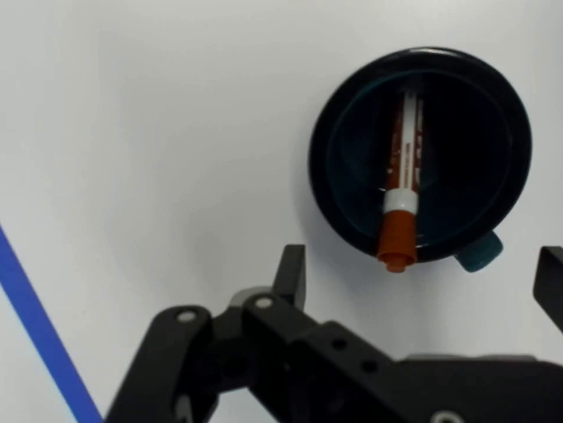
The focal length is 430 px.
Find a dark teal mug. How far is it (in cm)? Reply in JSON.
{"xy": [477, 128], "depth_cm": 22.6}
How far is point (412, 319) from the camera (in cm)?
32.9
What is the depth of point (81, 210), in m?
0.30
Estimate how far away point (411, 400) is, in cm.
7.3
